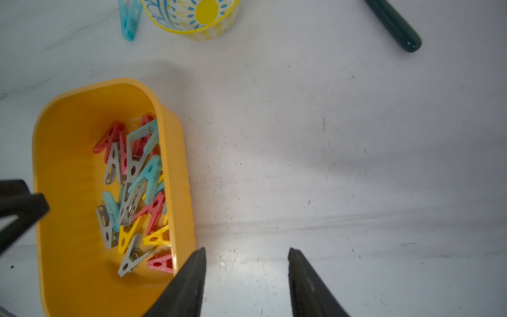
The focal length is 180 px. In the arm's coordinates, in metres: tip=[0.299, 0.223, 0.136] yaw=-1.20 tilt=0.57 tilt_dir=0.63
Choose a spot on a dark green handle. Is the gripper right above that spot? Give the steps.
Dark green handle: pixel (407, 37)
Going straight down, the gripper lands at: (265, 212)
Error right in the picture ≈ 0.150 m
Error up in the picture ≈ 0.179 m
Picture right, in the arm's axes = (cos(yaw), sin(yaw)) = (cos(-1.20), sin(-1.20)) = (0.362, -0.932)
Picture up, in the arm's axes = (-sin(yaw), cos(yaw)) = (0.932, 0.362)
Move = error right × picture right + error up × picture up = 0.150 × (0.362, -0.932) + 0.179 × (0.932, 0.362) = (0.221, -0.075) m
Goal = tip + move = (0.299, 0.223) + (0.221, -0.075) = (0.520, 0.148) m
Length of the move = √(0.221² + (-0.075)²) = 0.233 m
Lined up (within 0.02 m)? 0.233 ≥ 0.02, so no
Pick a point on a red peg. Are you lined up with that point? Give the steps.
Red peg: pixel (161, 262)
Going straight down, the gripper lands at: (265, 212)
Error right in the picture ≈ -0.131 m
Error up in the picture ≈ -0.062 m
Picture right, in the arm's axes = (cos(yaw), sin(yaw)) = (cos(-1.20), sin(-1.20)) = (0.362, -0.932)
Picture up, in the arm's axes = (-sin(yaw), cos(yaw)) = (0.932, 0.362)
Move = error right × picture right + error up × picture up = -0.131 × (0.362, -0.932) + (-0.062) × (0.932, 0.362) = (-0.105, 0.100) m
Goal = tip + move = (0.299, 0.223) + (-0.105, 0.100) = (0.194, 0.323) m
Length of the move = √((-0.105)² + 0.100²) = 0.145 m
Lined up (within 0.02 m)? 0.145 ≥ 0.02, so no
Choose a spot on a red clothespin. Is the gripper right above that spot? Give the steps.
Red clothespin: pixel (109, 136)
Going straight down, the gripper lands at: (265, 212)
Error right in the picture ≈ -0.215 m
Error up in the picture ≈ 0.089 m
Picture right, in the arm's axes = (cos(yaw), sin(yaw)) = (cos(-1.20), sin(-1.20)) = (0.362, -0.932)
Picture up, in the arm's axes = (-sin(yaw), cos(yaw)) = (0.932, 0.362)
Move = error right × picture right + error up × picture up = -0.215 × (0.362, -0.932) + 0.089 × (0.932, 0.362) = (0.005, 0.233) m
Goal = tip + move = (0.299, 0.223) + (0.005, 0.233) = (0.304, 0.456) m
Length of the move = √(0.005² + 0.233²) = 0.233 m
Lined up (within 0.02 m)? 0.233 ≥ 0.02, so no
